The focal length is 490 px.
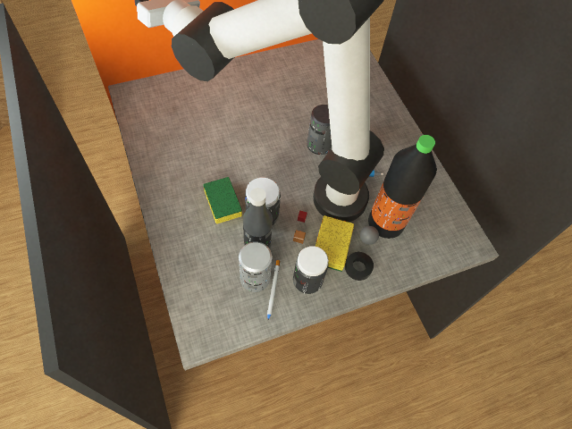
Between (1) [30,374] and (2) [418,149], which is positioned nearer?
(2) [418,149]

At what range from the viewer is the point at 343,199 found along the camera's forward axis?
1113 mm

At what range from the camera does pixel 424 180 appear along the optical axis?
0.935 metres

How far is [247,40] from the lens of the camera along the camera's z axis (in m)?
0.834

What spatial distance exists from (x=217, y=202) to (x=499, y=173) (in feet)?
2.342

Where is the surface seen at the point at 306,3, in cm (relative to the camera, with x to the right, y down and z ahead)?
(3.0, -31.5, 72.9)

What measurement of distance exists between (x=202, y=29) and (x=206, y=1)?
40.3 centimetres

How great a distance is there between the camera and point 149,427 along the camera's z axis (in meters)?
1.351

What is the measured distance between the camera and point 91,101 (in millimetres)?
2394

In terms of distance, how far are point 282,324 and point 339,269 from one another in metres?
0.176

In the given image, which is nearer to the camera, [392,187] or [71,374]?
[71,374]

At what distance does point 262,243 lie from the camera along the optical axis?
0.984 m

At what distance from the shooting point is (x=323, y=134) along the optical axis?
1171 mm

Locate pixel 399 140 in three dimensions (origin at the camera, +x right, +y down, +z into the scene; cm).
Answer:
(30.0, -19.4, 128.4)

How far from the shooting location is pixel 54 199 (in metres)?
0.978

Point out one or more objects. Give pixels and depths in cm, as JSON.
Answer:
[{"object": "jar", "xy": [310, 270], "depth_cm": 96.7}, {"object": "sponge", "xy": [335, 240], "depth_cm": 109.8}, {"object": "bottle", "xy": [257, 219], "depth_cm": 95.4}, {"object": "can", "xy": [255, 266], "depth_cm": 95.6}]

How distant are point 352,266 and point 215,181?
375mm

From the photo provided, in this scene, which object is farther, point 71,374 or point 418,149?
point 418,149
